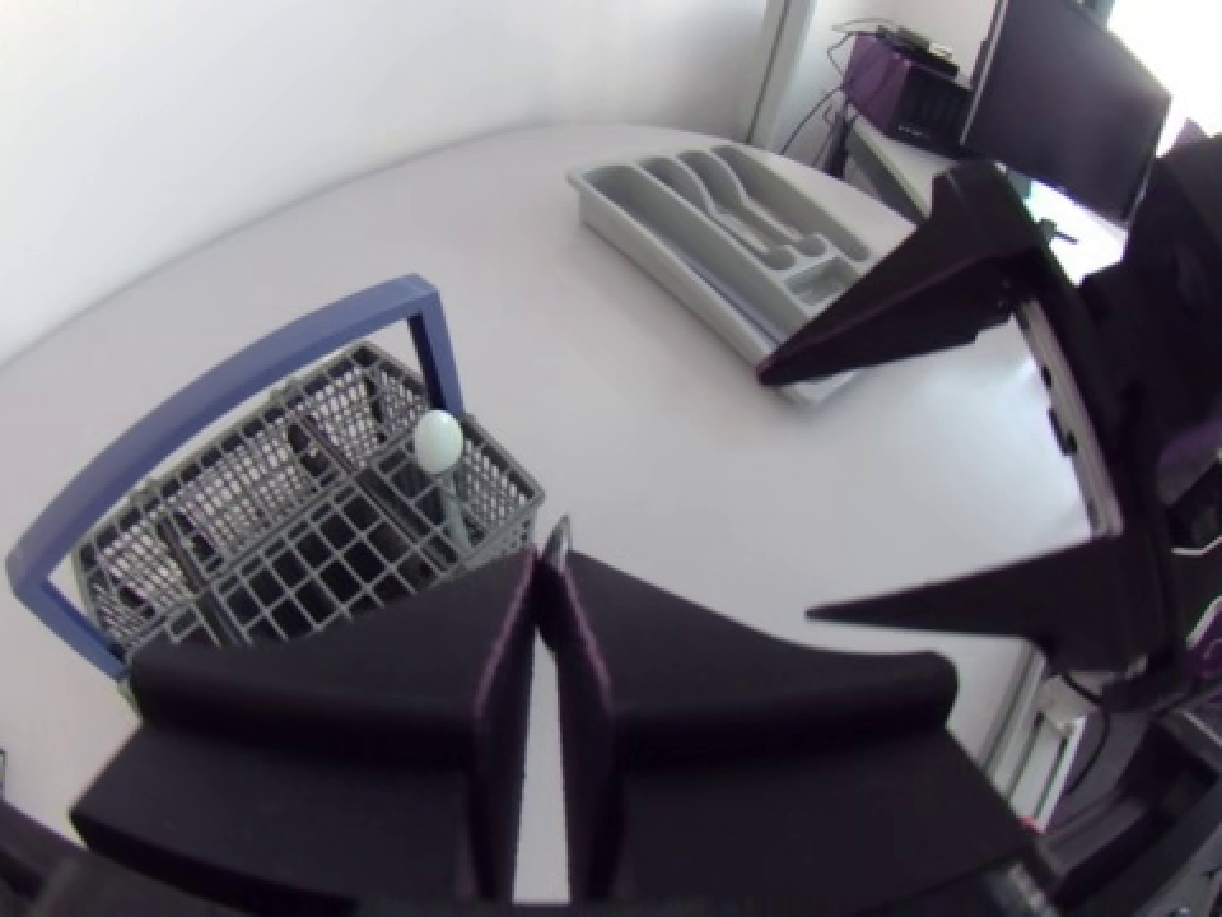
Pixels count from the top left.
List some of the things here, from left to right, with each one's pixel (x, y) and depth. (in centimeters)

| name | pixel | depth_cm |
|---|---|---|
| gray dishwasher cutlery basket | [278, 495] | 26.3 |
| white spoon | [439, 441] | 25.7 |
| gray cutlery tray | [719, 227] | 56.0 |

